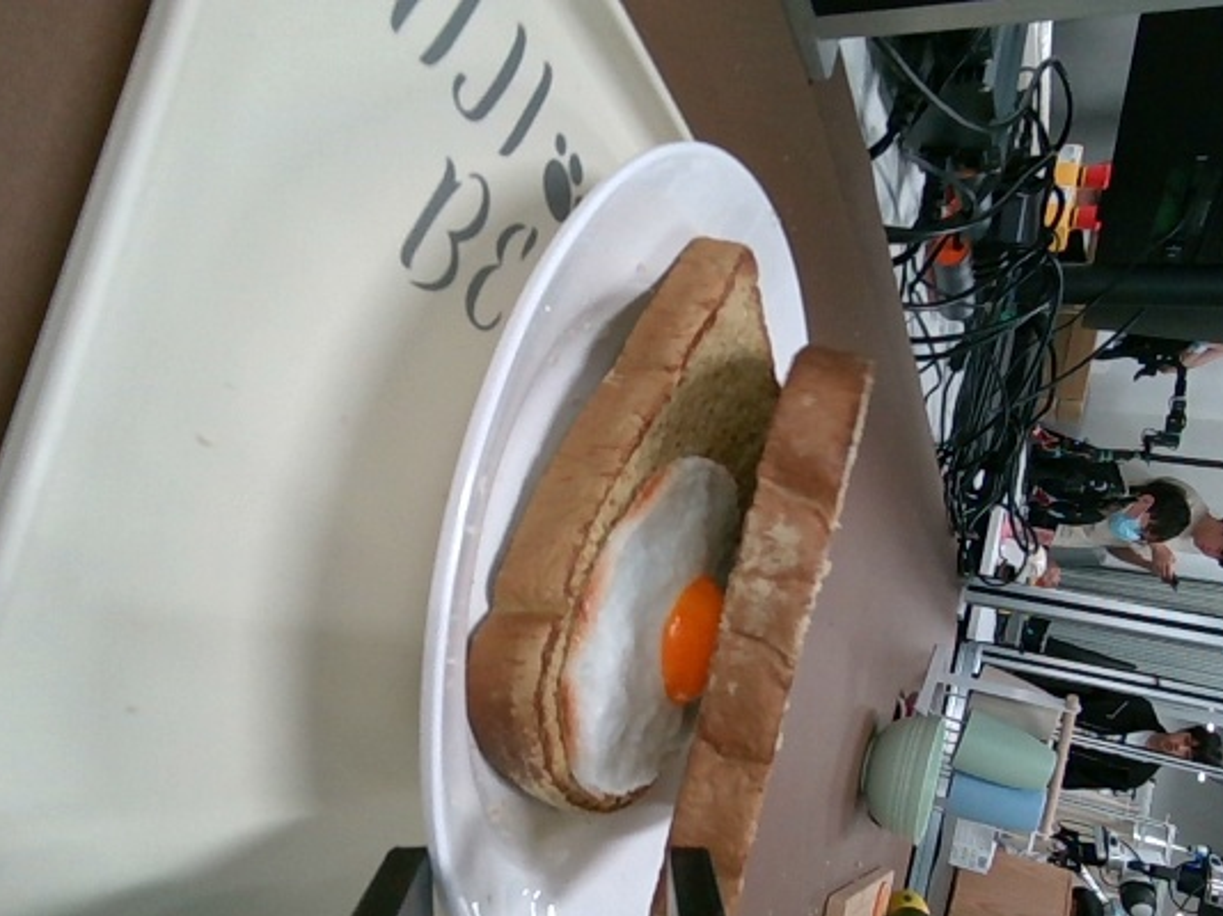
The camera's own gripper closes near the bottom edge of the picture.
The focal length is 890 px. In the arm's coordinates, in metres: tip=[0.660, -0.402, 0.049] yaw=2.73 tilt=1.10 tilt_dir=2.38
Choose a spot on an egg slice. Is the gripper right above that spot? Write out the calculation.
Egg slice: pixel (658, 630)
Going straight down, the gripper lands at: (457, 858)
Error right in the picture ≈ 0.076 m
Error up in the picture ≈ 0.017 m
Picture right, in the arm's axes = (cos(yaw), sin(yaw)) = (cos(2.73), sin(2.73)) = (-0.916, 0.400)
Picture up, in the arm's axes = (-sin(yaw), cos(yaw)) = (-0.400, -0.916)
Move = error right * picture right + error up * picture up = 0.076 * (-0.916, 0.400) + 0.017 * (-0.400, -0.916) = (-0.076, 0.015) m
Target = tip + move = (0.660, -0.402) + (-0.076, 0.015) = (0.584, -0.387) m
Length of the move = sqrt((-0.076)^2 + 0.015^2) = 0.077 m
Lined up (within 0.02 m)? 0.077 >= 0.02, so no
